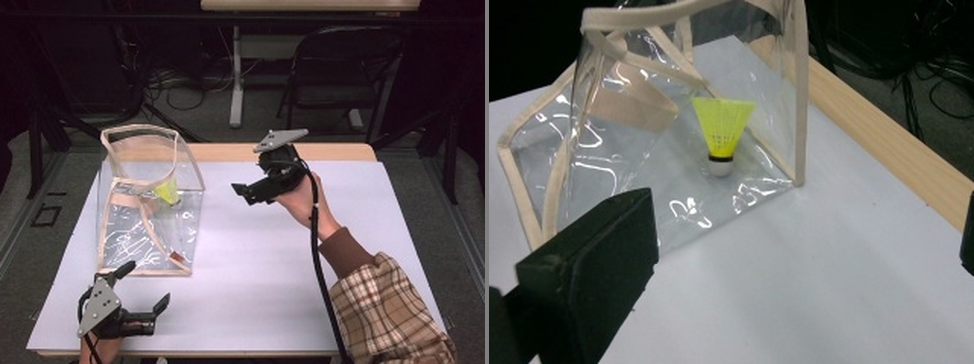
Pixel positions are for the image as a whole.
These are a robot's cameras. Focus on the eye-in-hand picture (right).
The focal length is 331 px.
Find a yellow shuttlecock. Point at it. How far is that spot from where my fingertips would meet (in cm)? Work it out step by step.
Where the fingertips would meet: pixel (806, 200), depth ~ 11.2 cm
Yellow shuttlecock: pixel (721, 137), depth ~ 32.9 cm
Forward = object depth - fingertip depth = 32.9 - 11.2 = 21.7 cm
Right of the fingertips ~ -6.8 cm
Down from the fingertips ~ -5.0 cm
Distance = sqrt(forward**2 + right**2 + down**2) = sqrt(21.7**2 + (-6.8)**2 + (-5.0)**2) = 23.3 cm
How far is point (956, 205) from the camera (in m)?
0.38
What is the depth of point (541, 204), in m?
0.32
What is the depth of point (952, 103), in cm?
151.3
